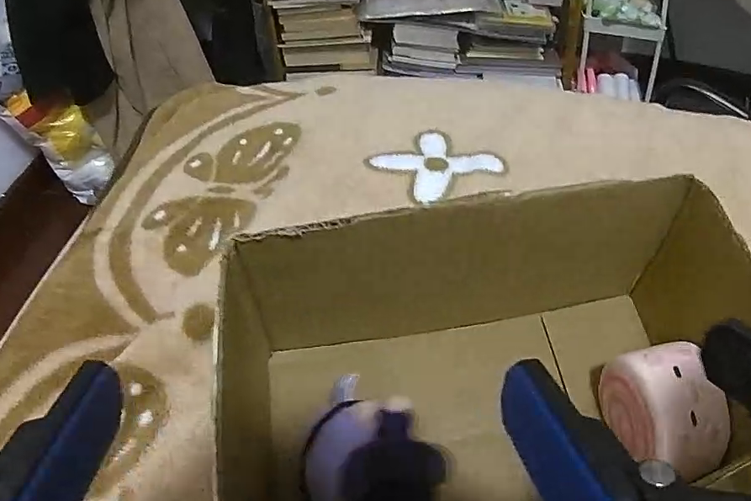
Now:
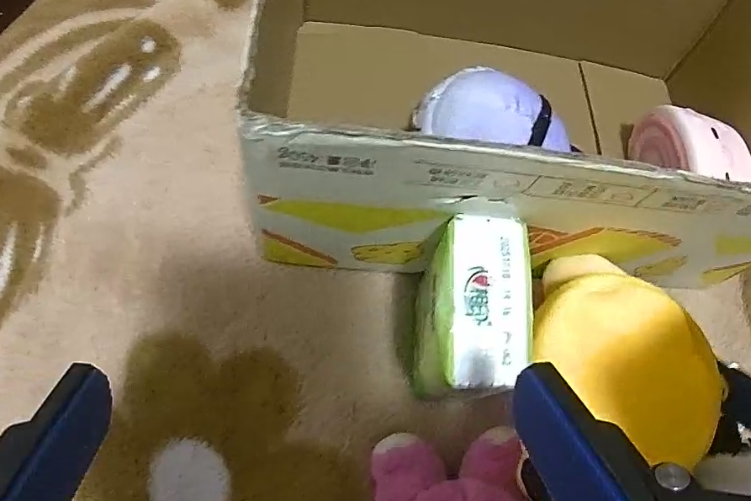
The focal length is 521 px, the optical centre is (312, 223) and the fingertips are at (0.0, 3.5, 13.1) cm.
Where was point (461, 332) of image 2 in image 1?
out of view
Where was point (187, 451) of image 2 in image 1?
out of view
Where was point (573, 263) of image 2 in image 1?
out of view
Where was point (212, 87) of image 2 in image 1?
[200, 435]
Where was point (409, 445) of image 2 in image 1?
out of view
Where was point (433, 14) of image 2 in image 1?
[392, 321]
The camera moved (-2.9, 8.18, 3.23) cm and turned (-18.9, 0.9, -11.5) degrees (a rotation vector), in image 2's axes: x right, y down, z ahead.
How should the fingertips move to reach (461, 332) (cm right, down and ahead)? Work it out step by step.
Match in image 1: out of view, so can't triangulate
Estimated depth ≈ 14.5 cm
Right of the camera ≈ 4.3 cm
Down from the camera ≈ 3.2 cm
From the fingertips = (right, down, depth) - fingertips = (4.3, 3.2, 14.5) - (0.0, 3.5, 13.1) = (4.3, -0.3, 1.4) cm
Would closing now pinch that exact spot? maybe
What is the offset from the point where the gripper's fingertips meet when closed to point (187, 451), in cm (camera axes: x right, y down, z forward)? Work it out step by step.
Match in image 1: out of view, so can't triangulate
Estimated depth ≈ 18.7 cm
Right of the camera ≈ -4.9 cm
Down from the camera ≈ 9.0 cm
From the fingertips = (right, down, depth) - fingertips = (-4.9, 9.0, 18.7) - (0.0, 3.5, 13.1) = (-4.9, 5.5, 5.6) cm
Would closing now pinch that exact spot? no
